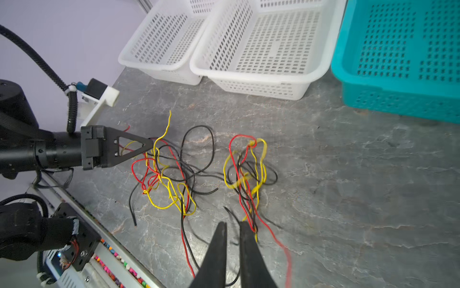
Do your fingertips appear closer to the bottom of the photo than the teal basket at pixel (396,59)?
yes

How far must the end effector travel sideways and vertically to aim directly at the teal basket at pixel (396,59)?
31.6 centimetres right, 7.5 centimetres up

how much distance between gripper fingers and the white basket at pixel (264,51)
roughly 42.8 centimetres

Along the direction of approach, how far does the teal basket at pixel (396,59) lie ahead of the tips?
roughly 27.2 centimetres

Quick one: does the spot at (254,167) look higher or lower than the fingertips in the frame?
higher

